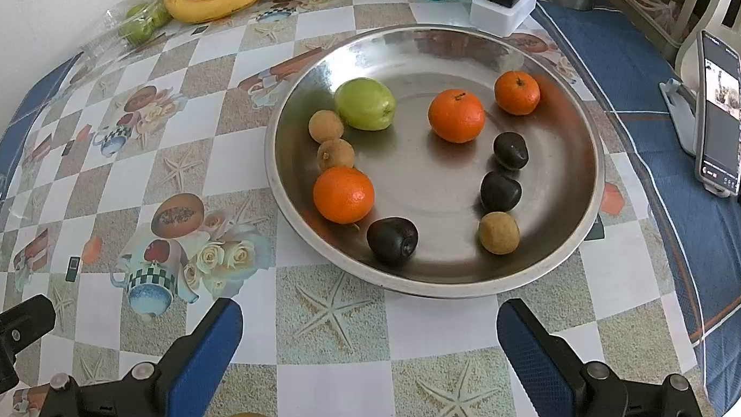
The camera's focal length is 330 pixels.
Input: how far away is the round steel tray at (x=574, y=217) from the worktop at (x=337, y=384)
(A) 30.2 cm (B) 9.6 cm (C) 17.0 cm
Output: (C) 17.0 cm
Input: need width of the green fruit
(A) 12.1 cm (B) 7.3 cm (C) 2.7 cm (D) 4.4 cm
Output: (D) 4.4 cm
